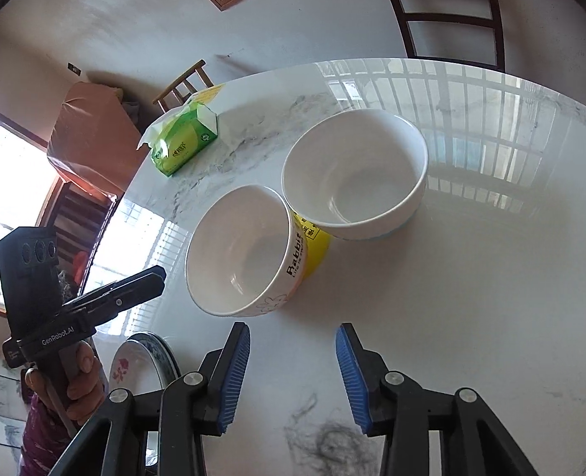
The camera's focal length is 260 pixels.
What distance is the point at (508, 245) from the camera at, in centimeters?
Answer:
Depth: 14.9 centimeters.
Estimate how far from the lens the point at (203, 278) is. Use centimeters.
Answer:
It's 22.3 centimeters away.
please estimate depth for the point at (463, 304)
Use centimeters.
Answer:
The camera is 15.4 centimeters from the point at (463, 304).
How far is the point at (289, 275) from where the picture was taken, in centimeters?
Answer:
Depth: 17.9 centimeters.
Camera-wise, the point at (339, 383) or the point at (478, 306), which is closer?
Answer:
The point at (478, 306) is closer to the camera.
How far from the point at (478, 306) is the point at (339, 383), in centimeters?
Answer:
It's about 12.0 centimeters.
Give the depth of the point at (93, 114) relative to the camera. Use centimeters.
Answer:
About 145.3 centimeters from the camera.
